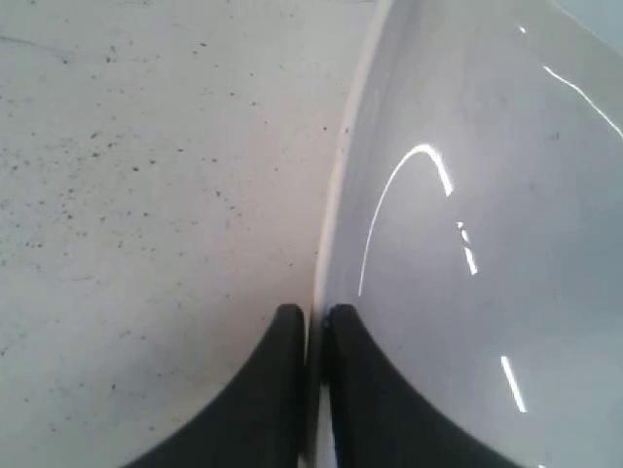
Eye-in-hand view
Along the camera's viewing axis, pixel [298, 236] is 0.148 m out.
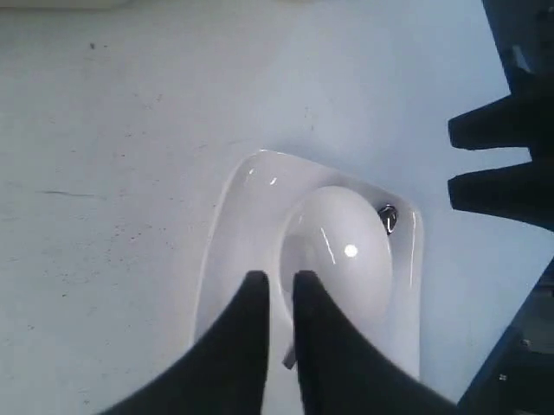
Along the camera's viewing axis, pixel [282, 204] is 0.350 m out.
